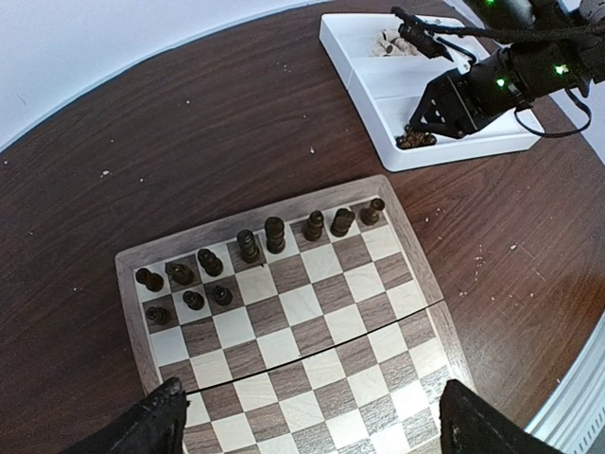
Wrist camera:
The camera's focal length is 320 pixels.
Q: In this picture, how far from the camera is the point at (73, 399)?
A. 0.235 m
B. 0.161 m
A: A. 0.235 m
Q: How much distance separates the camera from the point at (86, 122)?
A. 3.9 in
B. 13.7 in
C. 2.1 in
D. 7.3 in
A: B. 13.7 in
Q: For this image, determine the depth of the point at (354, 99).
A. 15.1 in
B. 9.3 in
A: A. 15.1 in
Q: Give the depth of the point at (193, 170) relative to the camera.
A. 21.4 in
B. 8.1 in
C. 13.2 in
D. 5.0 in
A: C. 13.2 in
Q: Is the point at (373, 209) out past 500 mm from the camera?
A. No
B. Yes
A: A. No
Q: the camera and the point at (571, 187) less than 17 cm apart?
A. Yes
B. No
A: B. No
